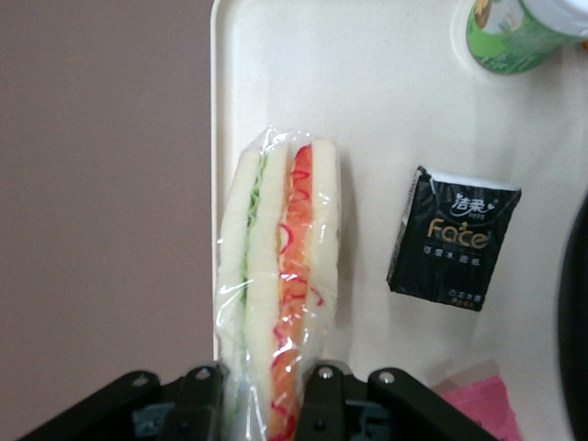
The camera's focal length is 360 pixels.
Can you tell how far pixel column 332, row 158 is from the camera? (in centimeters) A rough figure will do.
approximately 17 centimeters
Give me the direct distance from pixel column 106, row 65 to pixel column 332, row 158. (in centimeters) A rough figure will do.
approximately 17 centimeters
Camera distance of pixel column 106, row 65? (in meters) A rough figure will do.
approximately 0.23 meters
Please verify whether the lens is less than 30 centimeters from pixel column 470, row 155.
yes
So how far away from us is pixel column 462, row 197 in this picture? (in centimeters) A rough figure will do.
approximately 19 centimeters
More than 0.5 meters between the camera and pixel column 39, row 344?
no
